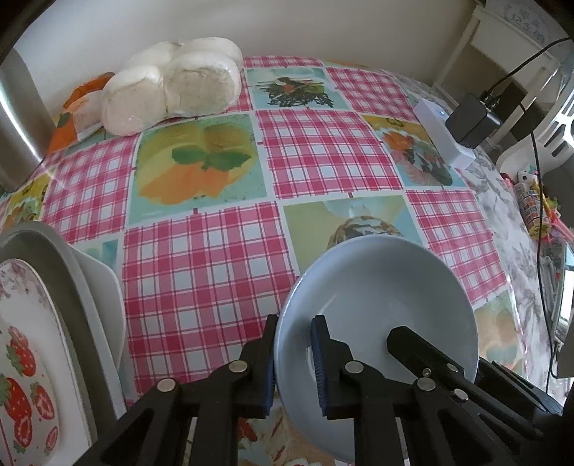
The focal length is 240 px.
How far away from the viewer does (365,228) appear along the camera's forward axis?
0.586 ft

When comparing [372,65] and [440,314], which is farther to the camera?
[372,65]

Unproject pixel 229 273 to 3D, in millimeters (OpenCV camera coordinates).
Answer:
(-38, 26, 150)

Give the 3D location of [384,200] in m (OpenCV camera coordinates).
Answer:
(0.086, -0.030, 0.195)

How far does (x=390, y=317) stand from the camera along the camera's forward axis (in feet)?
0.418

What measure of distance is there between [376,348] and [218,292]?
10.6 centimetres

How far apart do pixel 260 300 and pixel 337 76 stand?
33.5 cm

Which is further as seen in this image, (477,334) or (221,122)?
(221,122)

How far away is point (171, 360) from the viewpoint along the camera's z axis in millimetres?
120

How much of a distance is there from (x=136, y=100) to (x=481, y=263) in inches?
14.95

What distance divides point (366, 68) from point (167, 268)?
43.8 cm

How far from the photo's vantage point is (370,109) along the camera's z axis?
266 millimetres

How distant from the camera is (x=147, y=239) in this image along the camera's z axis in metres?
0.153

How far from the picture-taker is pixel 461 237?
0.194m

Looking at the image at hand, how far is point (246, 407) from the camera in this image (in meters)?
0.059

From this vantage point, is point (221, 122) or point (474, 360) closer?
point (474, 360)

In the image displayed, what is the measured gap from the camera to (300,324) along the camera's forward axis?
0.361ft
